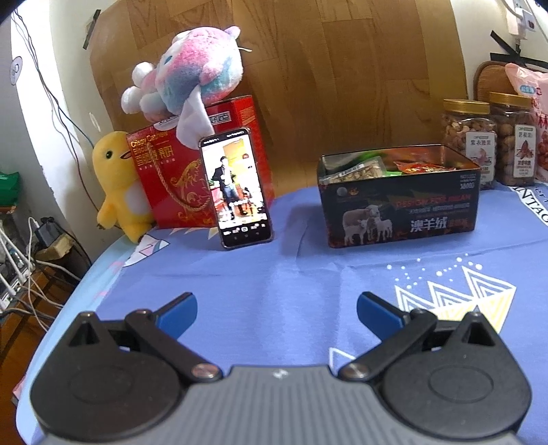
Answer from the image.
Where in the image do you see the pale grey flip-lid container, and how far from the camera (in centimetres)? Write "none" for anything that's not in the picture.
none
Locate a yellow plush duck with one point. Write "none" for anything that's not in the picture.
<120, 185>
Work out how far the phone is from the camera's viewpoint. I need it in centimetres. Round it. Use a full sentence. Write "none" for anything that's not in the picture.
From where the picture was taken, the phone is about 34 cm away.
